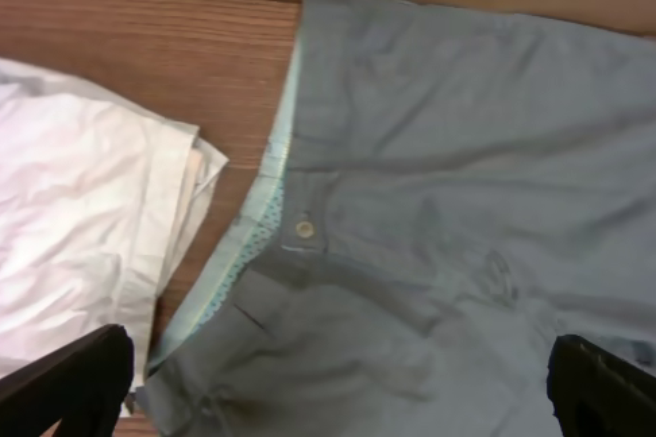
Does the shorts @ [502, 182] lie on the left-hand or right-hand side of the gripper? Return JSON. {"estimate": "right"}
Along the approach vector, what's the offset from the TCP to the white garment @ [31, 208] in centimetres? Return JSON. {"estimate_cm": 23.1}
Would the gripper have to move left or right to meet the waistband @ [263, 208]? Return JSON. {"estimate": "left"}
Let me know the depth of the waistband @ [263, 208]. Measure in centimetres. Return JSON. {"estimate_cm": 39.3}
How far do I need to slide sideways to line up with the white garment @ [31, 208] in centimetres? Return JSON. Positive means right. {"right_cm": -24.5}
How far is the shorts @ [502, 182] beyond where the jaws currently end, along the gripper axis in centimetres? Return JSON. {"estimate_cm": 29.4}
